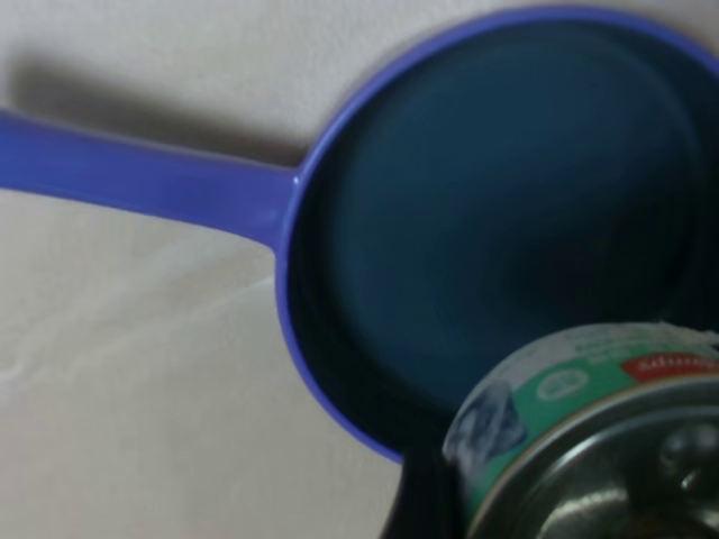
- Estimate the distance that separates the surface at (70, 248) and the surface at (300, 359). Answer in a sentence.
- Taking depth into account, the surface at (70, 248) and the surface at (300, 359) are 3.3 inches apart.
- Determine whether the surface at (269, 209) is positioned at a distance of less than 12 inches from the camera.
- yes
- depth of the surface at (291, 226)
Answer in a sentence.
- Looking through the camera, the surface at (291, 226) is about 7.2 inches away.
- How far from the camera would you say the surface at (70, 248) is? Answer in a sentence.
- Measured from the camera, the surface at (70, 248) is 8.6 inches away.
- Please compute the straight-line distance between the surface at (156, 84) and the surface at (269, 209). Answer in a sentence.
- The 3D distance between the surface at (156, 84) and the surface at (269, 209) comes to 2.2 inches.
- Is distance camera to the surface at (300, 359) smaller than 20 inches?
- yes
